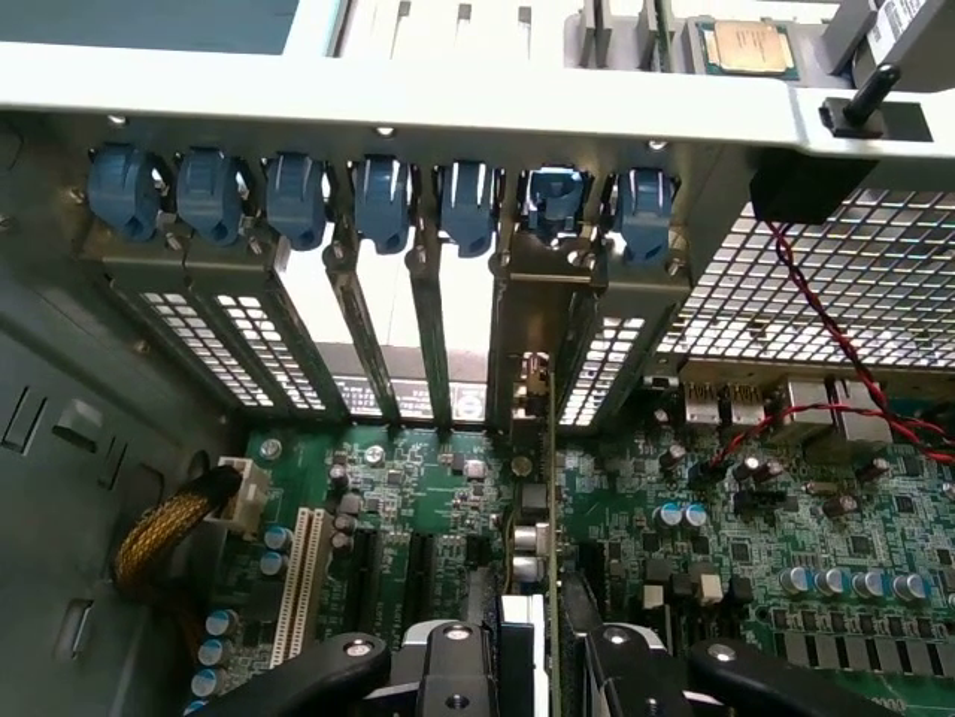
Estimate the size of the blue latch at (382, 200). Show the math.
Physical size ≈ 2.2 cm
Opposite edges: (382, 159), (382, 254)
Size in pixels = 254 − 159 = 95 px
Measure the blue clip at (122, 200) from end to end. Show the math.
Physical size ≈ 1.9 cm
Opposite edges: (117, 230), (131, 149)
Size in pixels = √((131 − 117)² + (230 − 149)²) = 82 px
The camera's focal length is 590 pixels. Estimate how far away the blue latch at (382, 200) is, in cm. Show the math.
Depth = focal length × physical size ÷ size in pixels = 590 × 2.2 ÷ 95 = 13.7 cm
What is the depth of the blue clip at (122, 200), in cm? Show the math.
Depth = focal length × physical size ÷ size in pixels = 590 × 1.9 ÷ 82 = 13.7 cm
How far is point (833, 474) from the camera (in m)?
0.232
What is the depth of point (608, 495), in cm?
22.8
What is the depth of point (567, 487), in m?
0.229
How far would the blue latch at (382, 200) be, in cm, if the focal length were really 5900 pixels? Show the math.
Depth = focal length × physical size ÷ size in pixels = 5900 × 2.2 ÷ 95 = 136.6 cm
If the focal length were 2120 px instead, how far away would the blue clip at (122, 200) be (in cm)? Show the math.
Depth = focal length × physical size ÷ size in pixels = 2120 × 1.9 ÷ 82 = 49.1 cm
